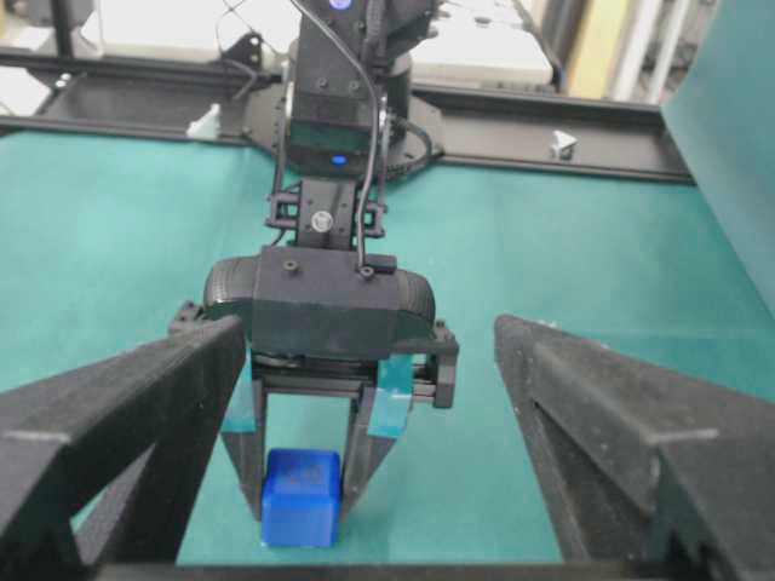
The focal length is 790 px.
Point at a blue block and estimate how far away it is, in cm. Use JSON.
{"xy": [299, 496], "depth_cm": 38.0}
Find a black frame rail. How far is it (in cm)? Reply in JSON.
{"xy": [521, 122], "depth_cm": 84.0}
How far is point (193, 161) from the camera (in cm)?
71.5
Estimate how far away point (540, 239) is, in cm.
68.9
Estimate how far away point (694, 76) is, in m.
0.81
